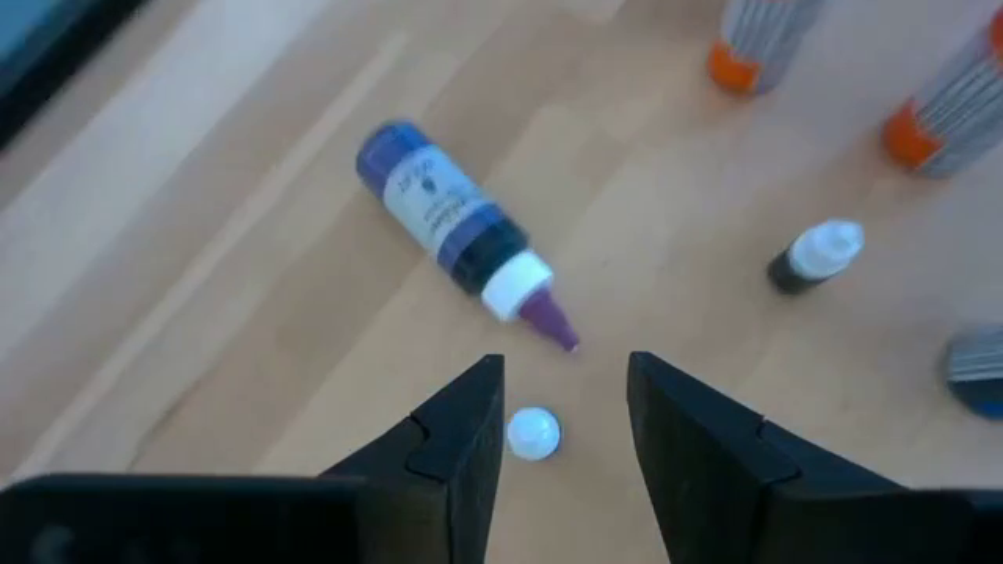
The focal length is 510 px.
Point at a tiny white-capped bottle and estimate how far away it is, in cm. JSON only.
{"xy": [533, 434], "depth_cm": 16.5}
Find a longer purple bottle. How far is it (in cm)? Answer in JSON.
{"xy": [455, 227], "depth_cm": 19.6}
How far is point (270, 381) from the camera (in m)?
0.224
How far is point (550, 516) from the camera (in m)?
0.195
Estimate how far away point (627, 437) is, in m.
0.199
